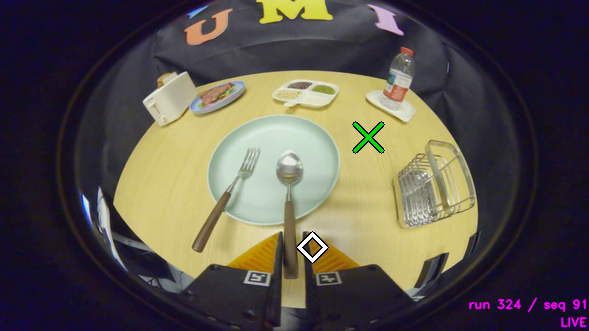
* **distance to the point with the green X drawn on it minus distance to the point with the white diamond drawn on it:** 16 centimeters
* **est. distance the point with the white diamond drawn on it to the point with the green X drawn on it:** 25 centimeters
